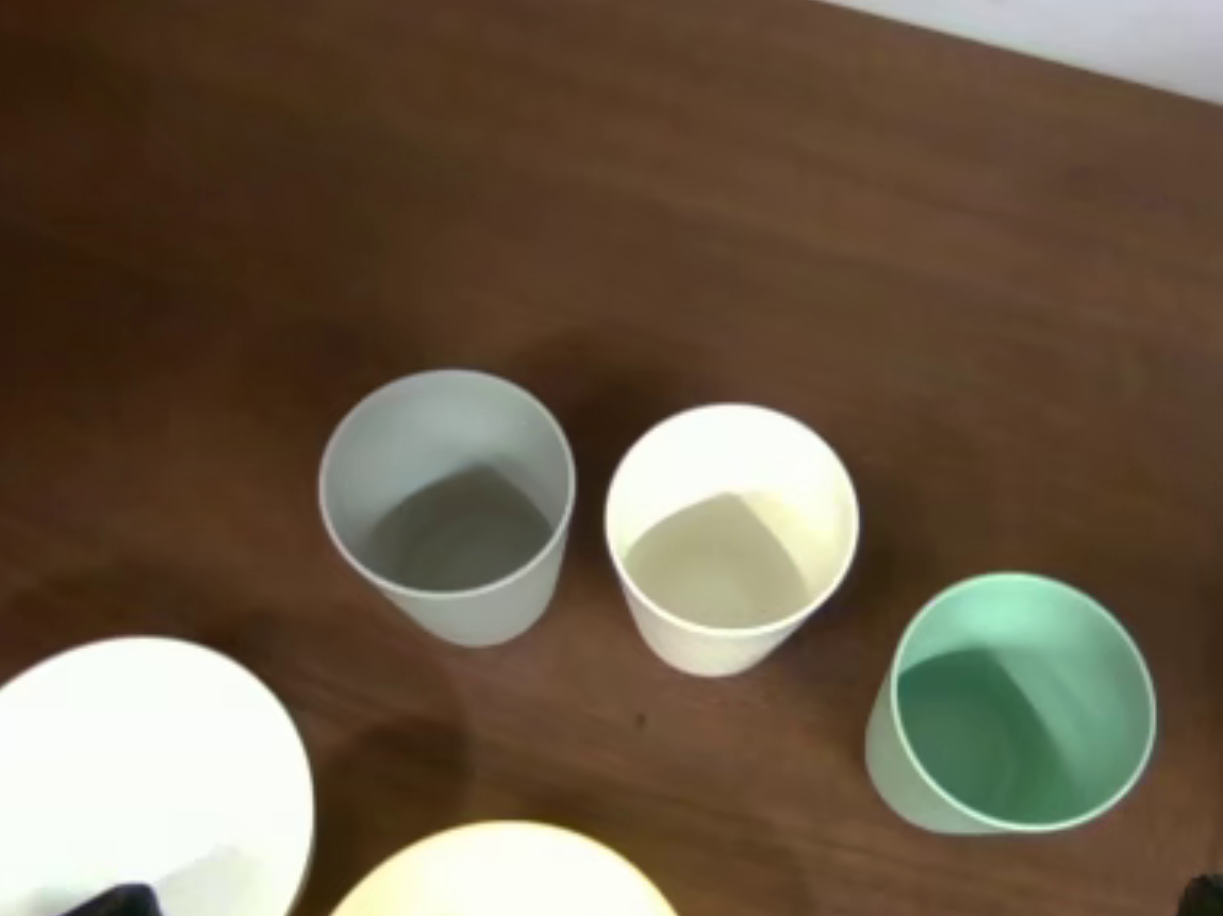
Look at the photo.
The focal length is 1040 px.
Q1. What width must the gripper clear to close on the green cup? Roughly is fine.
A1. Around 0.08 metres, I'd say.

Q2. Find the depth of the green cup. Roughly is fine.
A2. About 0.37 metres from the camera.

